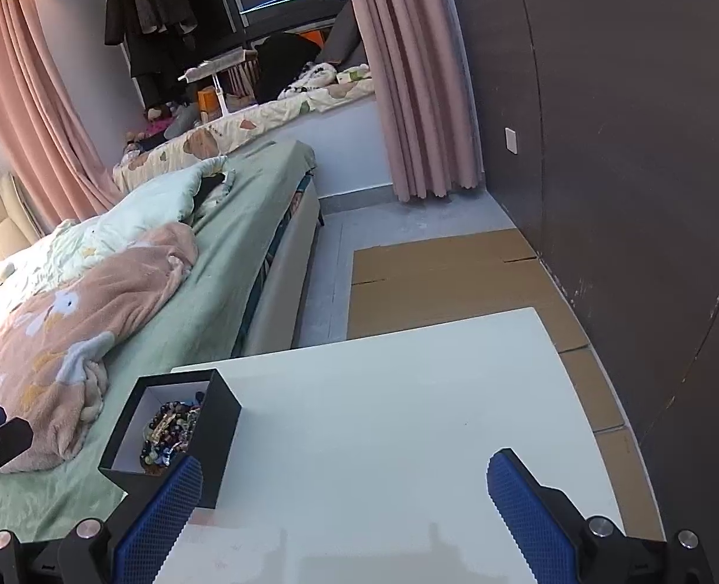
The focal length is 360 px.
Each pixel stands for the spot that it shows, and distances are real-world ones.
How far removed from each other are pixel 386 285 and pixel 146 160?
154.3 centimetres

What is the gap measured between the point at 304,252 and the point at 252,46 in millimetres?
2002

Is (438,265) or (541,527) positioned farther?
(438,265)

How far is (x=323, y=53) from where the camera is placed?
1.734 m

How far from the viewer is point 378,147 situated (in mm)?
1710

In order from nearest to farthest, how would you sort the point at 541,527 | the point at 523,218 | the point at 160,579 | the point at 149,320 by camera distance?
the point at 541,527 → the point at 160,579 → the point at 149,320 → the point at 523,218

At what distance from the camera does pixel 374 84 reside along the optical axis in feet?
4.709

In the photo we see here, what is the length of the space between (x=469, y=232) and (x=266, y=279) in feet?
2.919

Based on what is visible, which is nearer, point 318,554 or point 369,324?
point 318,554

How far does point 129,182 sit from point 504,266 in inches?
78.38

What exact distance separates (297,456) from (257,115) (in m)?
1.727

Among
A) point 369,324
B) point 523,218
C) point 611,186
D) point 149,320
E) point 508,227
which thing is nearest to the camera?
point 149,320

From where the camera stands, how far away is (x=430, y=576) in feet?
0.604

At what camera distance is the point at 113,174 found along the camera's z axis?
67.68 inches

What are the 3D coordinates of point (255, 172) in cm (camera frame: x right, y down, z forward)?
(-35.5, -42.9, 119.0)

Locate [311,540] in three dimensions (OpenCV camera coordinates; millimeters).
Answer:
(-35, 184, 222)

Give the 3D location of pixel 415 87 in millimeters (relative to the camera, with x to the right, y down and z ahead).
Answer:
(246, -903, 1394)

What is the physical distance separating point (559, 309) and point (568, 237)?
0.712 feet

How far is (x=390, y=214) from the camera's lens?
1740mm

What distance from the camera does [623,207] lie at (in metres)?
0.613

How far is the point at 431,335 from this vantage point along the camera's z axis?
372mm

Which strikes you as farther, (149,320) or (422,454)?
(149,320)

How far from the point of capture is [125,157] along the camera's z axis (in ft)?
5.872
